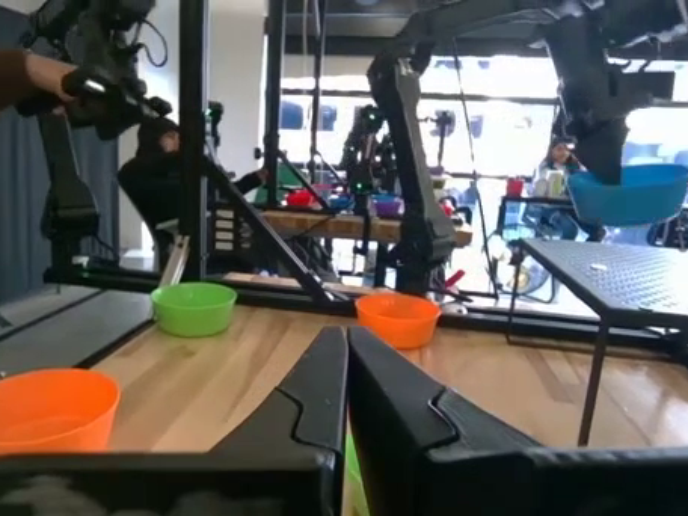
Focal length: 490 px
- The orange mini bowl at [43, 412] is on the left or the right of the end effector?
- Left.
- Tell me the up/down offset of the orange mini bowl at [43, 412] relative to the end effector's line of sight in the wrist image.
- Down 215 mm.
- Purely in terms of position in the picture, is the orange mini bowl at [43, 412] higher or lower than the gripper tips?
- Lower.
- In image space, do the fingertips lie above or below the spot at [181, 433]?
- Above.
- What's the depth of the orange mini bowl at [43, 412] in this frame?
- 430 mm.
